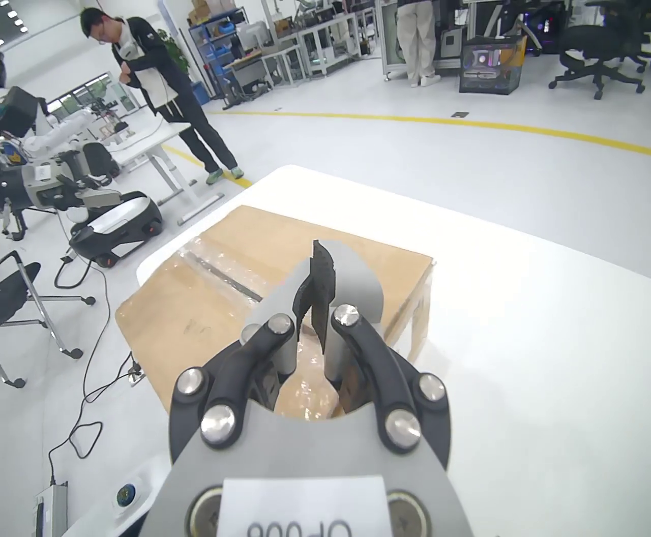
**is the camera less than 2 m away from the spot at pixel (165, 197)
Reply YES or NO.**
NO

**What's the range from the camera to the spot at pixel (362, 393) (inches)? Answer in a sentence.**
The spot at pixel (362, 393) lies at roughly 2.9 in from the camera.

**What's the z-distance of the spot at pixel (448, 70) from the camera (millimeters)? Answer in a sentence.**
The camera is separated from the spot at pixel (448, 70) by 2673 mm.

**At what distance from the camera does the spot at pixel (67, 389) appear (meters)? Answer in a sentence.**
The spot at pixel (67, 389) has a depth from the camera of 1.226 m.

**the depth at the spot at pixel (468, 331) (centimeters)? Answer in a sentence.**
From where the picture was taken, the spot at pixel (468, 331) is about 32.4 cm away.

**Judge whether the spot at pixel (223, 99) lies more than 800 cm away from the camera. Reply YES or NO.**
NO

